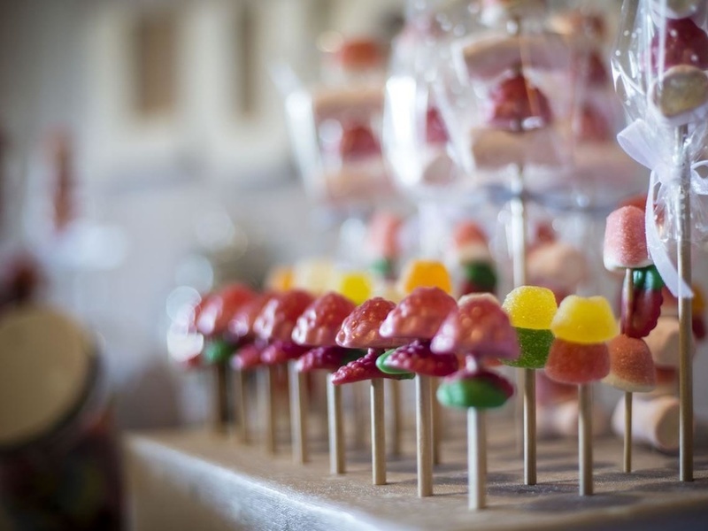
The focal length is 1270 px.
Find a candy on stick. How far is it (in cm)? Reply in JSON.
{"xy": [419, 355], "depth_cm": 47.6}
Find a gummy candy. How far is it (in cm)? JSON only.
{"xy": [365, 370], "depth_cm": 51.2}
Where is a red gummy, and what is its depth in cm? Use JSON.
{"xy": [422, 360], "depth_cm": 47.4}
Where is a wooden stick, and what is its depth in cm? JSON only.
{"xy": [684, 314], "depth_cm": 50.2}
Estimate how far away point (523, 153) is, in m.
0.593
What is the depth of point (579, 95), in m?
0.645
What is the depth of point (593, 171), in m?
0.651
